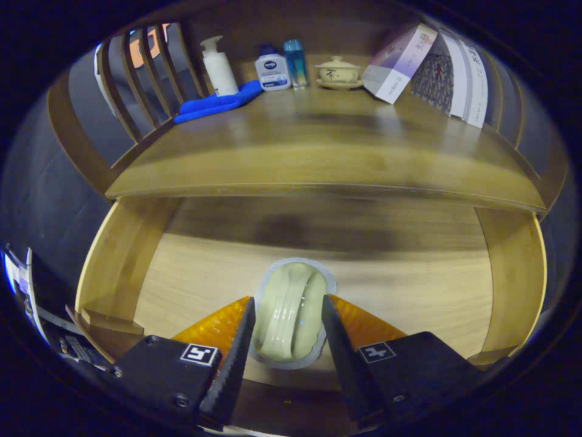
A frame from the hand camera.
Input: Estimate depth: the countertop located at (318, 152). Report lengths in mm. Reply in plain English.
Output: The distance between the lens and the countertop located at (318, 152) is 134 millimetres.
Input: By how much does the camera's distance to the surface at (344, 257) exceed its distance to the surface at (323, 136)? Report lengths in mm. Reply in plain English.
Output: From the camera, the surface at (344, 257) is more distant than the surface at (323, 136) by 56 millimetres.
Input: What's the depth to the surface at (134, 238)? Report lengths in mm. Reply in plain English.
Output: Measured from the camera, the surface at (134, 238) is 202 millimetres away.
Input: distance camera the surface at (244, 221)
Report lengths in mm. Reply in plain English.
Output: The camera sees the surface at (244, 221) at a depth of 257 millimetres.
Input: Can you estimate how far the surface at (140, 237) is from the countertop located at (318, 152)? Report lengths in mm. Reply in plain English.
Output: From the countertop located at (318, 152) to the surface at (140, 237) it is 258 millimetres.
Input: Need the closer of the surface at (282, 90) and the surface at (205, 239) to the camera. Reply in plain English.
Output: Depth-wise, of the surface at (282, 90) and the surface at (205, 239), the nearer is the surface at (205, 239).
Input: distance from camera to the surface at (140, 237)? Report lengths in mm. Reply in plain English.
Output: From where the picture was taken, the surface at (140, 237) is about 212 millimetres away.
